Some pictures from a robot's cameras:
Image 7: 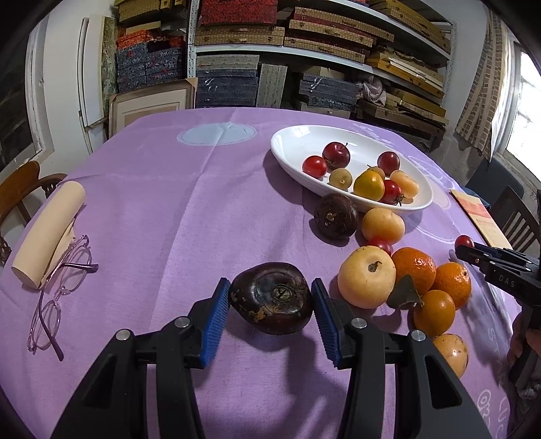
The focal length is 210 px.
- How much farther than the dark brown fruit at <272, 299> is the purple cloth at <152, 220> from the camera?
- About 8.8 cm.
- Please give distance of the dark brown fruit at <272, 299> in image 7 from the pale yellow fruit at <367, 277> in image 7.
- Roughly 6.8 cm in a straight line.
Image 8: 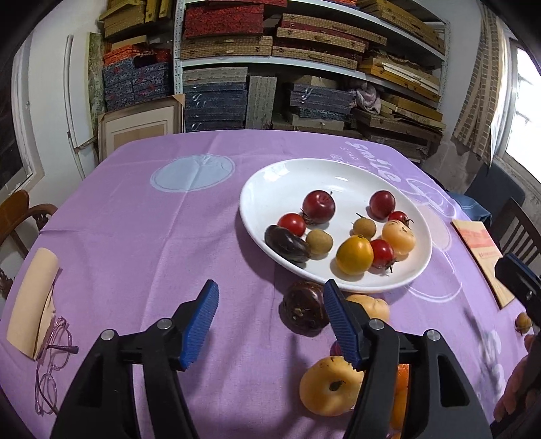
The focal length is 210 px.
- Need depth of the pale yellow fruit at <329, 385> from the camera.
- It's roughly 10.2 cm from the lens.
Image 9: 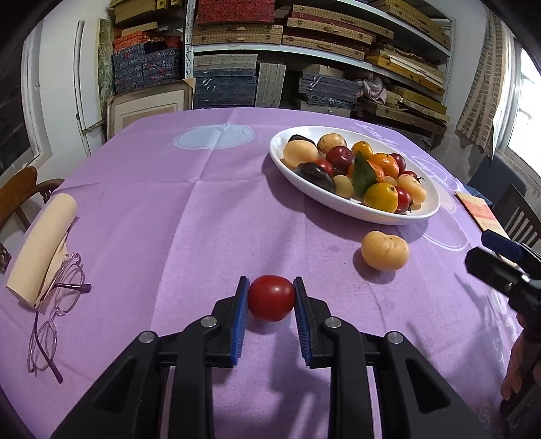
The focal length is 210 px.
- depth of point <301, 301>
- About 9.5 cm from the camera.
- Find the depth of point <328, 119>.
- It's roughly 55.3 cm from the lens.
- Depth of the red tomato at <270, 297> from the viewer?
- That's 10.7 cm.
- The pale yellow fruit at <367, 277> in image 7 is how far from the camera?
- Somewhere near 12.7 cm.
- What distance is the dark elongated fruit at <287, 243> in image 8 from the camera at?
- Maybe 18.0 cm.
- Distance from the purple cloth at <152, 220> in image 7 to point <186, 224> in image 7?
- Looks like 4.2 cm.
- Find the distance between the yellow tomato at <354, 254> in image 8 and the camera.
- It's about 18.2 cm away.
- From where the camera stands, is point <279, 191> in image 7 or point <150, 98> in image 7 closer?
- Point <279, 191> in image 7 is closer to the camera.
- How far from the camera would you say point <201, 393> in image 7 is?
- Roughly 9.1 cm from the viewpoint.
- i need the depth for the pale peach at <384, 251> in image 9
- Close to 15.2 cm.
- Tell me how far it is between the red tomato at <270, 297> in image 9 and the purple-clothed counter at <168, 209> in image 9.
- I get 16.0 cm.
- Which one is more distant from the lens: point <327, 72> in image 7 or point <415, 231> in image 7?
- Point <327, 72> in image 7 is deeper.
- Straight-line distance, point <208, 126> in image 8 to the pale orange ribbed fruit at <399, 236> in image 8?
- It's about 128.9 cm.
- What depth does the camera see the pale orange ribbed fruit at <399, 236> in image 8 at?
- 20.5 cm.
